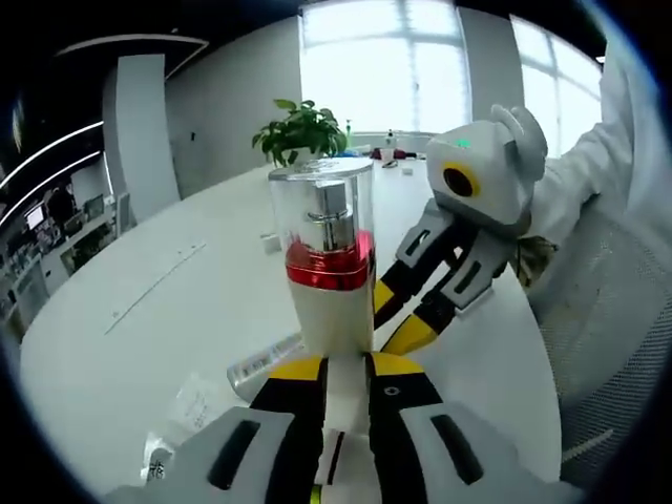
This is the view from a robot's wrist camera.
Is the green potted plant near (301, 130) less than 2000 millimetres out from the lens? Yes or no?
Yes
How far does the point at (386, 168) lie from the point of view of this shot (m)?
0.975 metres
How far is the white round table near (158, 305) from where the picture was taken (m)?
0.251 metres
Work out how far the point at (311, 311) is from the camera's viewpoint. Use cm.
9.4 centimetres
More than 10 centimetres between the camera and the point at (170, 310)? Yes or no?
Yes
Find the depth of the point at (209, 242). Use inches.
16.7 inches
